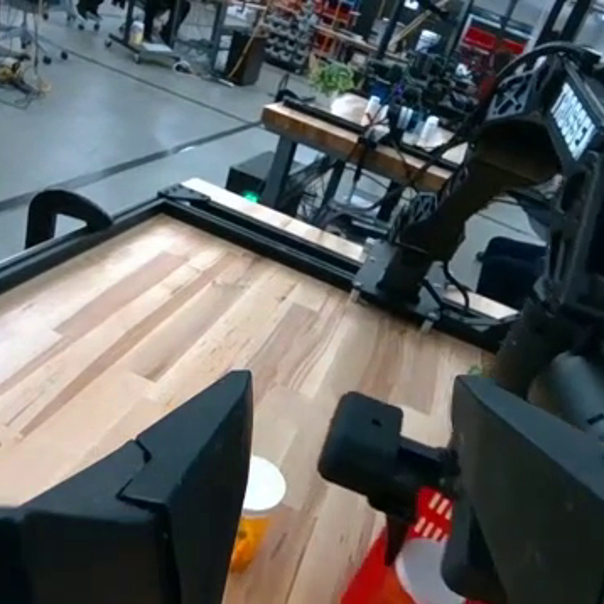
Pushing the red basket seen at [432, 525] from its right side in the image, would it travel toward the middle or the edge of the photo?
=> the middle
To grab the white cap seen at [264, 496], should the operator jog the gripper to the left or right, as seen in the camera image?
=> left
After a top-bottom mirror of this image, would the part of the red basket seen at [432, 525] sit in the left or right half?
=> right
